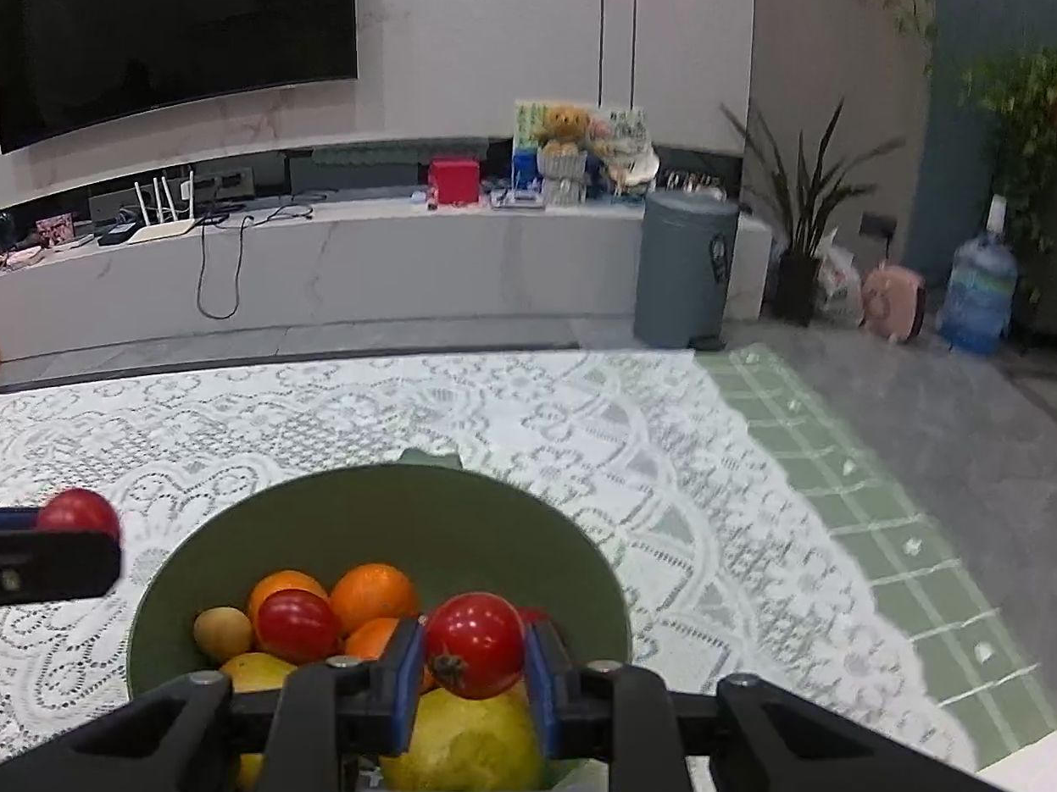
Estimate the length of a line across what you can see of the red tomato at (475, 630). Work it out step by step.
Physical span ≈ 2.6 cm
Opposite edges: (475, 592), (475, 699)
Span in the image = 699 - 592 = 107 px
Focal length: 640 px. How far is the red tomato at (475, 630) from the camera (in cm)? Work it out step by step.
Depth = focal length × physical span / span in the image = 640 × 2.6 / 107 = 15.6 cm
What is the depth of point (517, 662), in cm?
14.3
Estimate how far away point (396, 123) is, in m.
1.645
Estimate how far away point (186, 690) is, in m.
0.085
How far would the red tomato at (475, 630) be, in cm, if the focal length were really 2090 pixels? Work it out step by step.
Depth = focal length × physical span / span in the image = 2090 × 2.6 / 107 = 50.8 cm
